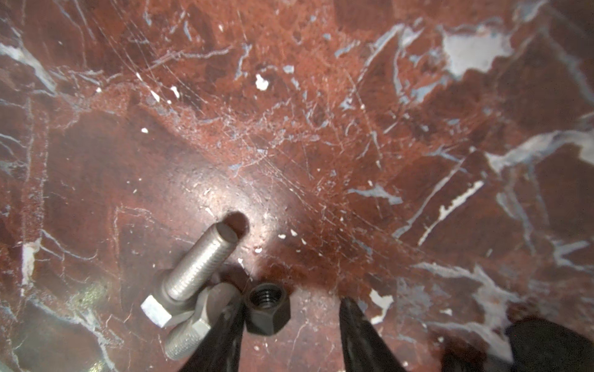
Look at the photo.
- How much do the fingers need to go left or right to get in line with the black nut at (266, 310)? I need it in mm. Tell me briefly.
- It comes to 10 millimetres to the left.
